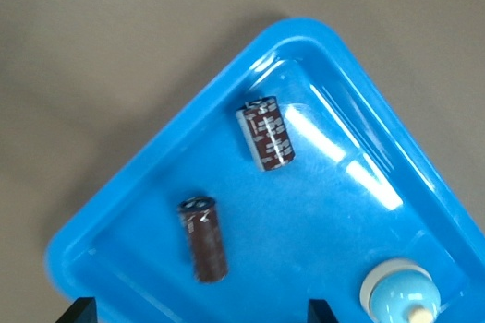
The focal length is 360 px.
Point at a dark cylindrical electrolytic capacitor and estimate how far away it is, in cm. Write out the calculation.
Position in the image: (198, 213)
Opposite edges: (194, 198), (210, 281)
Apparent size = sqrt((210 - 194)^2 + (281 - 198)^2) = 85 px
True size ≈ 6.5 cm
Distance from the camera = focal length * true size / apparent size = 360 * 6.5 / 85 = 27.5 cm
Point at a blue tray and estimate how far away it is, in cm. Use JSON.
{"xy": [360, 199], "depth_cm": 29.7}
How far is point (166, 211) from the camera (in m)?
0.28
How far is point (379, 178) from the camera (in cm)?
29.3
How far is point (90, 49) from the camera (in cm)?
24.2
